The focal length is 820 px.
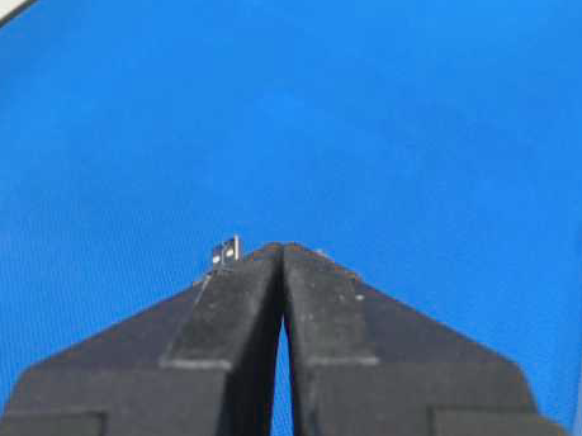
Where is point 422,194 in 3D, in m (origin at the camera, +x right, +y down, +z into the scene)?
(0.051, -0.009, 0.320)

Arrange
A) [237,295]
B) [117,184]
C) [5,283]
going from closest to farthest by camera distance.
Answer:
[237,295], [5,283], [117,184]

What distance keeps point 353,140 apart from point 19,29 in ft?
0.494

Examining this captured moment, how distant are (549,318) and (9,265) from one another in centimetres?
18.5

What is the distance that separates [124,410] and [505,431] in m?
0.033

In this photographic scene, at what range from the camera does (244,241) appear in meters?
0.292

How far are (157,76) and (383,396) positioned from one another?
28.8 centimetres

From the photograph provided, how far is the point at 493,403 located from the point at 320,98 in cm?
28.7

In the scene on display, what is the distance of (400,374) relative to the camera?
78 millimetres

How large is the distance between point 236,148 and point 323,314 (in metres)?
0.226

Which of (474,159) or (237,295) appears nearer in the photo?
(237,295)

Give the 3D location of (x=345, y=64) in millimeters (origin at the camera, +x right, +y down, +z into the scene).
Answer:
(24, -69, 371)

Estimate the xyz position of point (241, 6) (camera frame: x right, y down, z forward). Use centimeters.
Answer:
(-2.3, -9.9, 38.8)

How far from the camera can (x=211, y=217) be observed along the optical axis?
11.73 inches

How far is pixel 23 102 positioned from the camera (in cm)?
32.4

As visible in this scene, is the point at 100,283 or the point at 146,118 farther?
the point at 146,118

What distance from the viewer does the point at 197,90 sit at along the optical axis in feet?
1.127

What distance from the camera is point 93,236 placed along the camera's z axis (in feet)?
0.931

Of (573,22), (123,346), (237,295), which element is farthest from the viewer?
(573,22)

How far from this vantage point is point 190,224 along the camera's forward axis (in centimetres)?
29.4

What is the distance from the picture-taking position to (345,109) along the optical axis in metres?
0.350

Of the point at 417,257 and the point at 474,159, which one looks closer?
the point at 417,257

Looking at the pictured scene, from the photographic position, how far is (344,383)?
0.252ft
